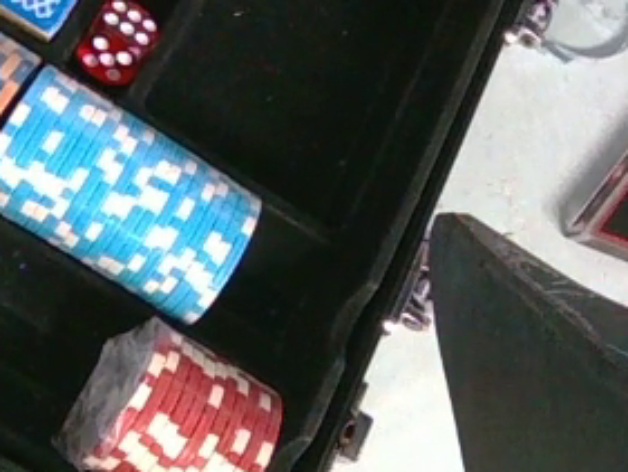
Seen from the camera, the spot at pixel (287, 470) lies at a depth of 10 inches.
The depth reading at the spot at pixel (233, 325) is 11 inches.
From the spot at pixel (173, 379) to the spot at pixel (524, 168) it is 7 inches.
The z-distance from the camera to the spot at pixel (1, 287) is 10 inches.
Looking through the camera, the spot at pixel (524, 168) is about 14 inches away.
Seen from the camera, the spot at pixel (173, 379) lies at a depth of 9 inches.
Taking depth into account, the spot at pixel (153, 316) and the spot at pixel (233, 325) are 1 inch apart.
